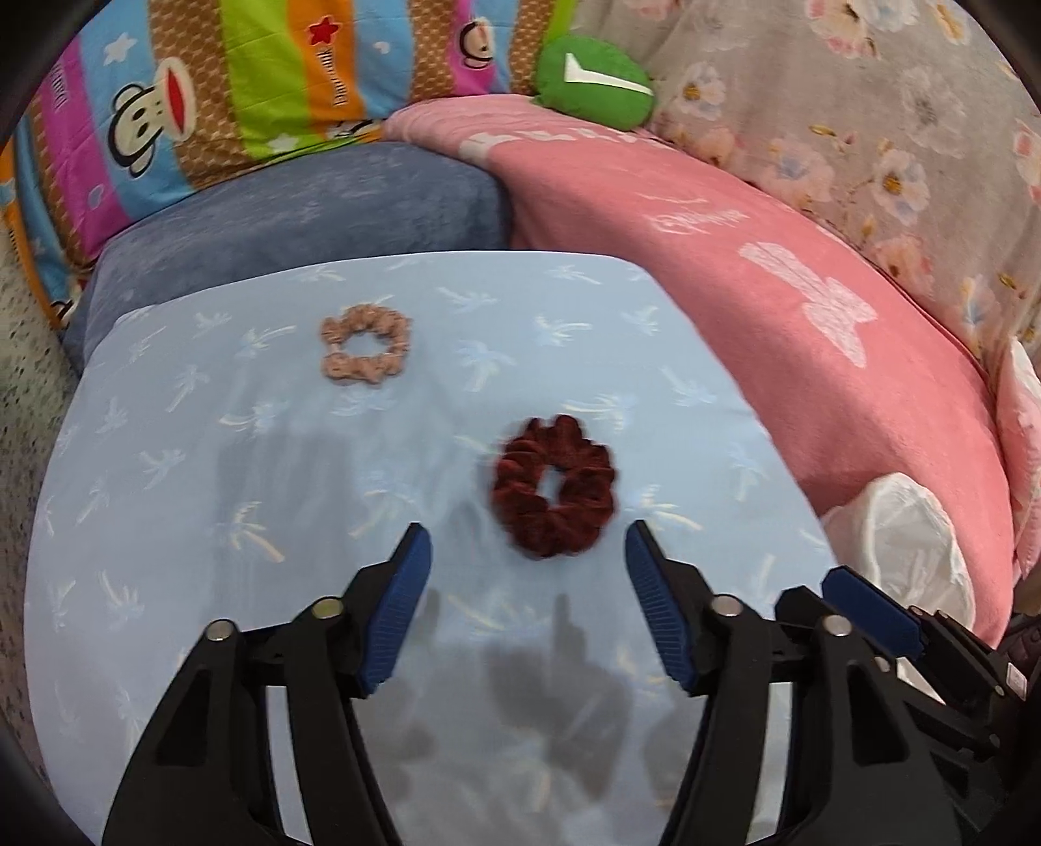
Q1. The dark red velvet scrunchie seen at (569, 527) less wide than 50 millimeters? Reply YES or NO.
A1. NO.

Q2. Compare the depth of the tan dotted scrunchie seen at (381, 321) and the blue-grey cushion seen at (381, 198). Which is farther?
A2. The blue-grey cushion.

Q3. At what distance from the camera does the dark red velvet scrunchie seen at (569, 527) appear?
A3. 207 millimeters.

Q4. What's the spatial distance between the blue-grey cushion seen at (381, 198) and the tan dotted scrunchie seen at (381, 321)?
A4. 364 millimeters.

